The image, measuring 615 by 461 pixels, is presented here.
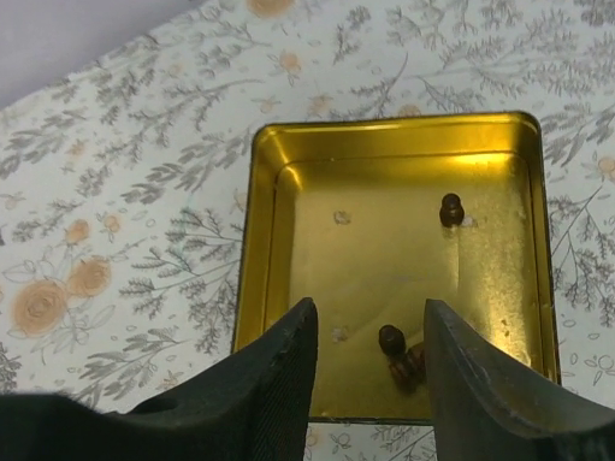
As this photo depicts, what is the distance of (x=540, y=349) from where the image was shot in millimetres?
284

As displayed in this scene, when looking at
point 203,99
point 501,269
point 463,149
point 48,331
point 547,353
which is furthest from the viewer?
point 203,99

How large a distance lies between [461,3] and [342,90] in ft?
0.370

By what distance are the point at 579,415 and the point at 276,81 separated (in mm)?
368

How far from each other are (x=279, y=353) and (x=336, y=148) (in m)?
0.253

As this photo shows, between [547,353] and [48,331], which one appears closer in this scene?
[547,353]

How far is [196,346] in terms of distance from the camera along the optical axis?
0.345 meters

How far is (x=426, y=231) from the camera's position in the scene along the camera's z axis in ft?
1.070

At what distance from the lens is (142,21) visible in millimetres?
445

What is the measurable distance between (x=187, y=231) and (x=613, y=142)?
0.960 ft

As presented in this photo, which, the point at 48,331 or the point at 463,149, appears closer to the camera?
the point at 463,149

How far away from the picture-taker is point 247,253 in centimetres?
29.7

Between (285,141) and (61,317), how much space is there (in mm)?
198

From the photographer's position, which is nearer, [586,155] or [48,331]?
[586,155]

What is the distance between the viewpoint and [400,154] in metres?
0.342

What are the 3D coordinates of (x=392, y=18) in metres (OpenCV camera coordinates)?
(0.065, -0.160, 0.393)

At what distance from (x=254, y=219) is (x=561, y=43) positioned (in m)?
0.247

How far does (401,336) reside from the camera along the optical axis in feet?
0.983

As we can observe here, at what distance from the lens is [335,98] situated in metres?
0.382

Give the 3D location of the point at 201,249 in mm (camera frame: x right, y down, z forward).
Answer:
(-71, 14, 368)

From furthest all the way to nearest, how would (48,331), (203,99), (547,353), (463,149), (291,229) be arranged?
(203,99)
(48,331)
(291,229)
(463,149)
(547,353)

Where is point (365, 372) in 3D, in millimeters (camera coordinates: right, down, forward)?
(35, 85, 307)

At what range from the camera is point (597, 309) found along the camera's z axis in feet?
0.938
